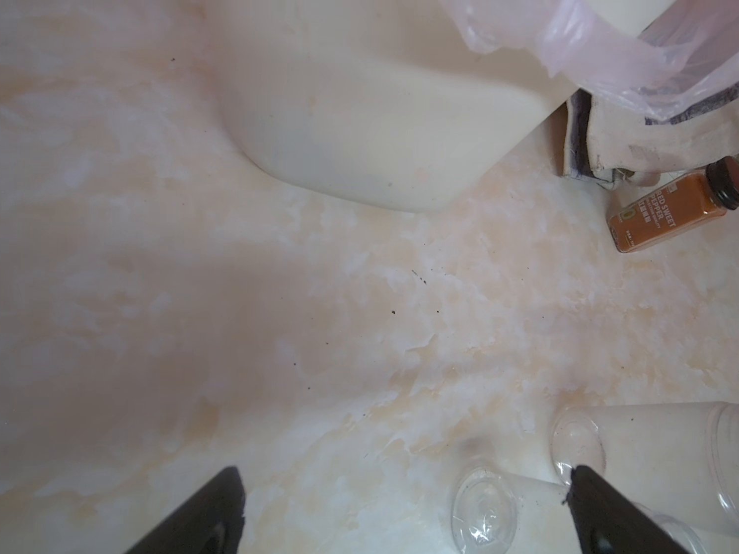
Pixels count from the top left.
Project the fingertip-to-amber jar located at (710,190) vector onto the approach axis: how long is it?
Approx. 23.0 cm.
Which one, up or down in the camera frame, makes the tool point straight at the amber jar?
Up, as the camera sees it.
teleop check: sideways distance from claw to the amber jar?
It comes to 26.1 cm right.
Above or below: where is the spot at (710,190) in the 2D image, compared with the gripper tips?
In the 2D image, the spot at (710,190) is above the gripper tips.
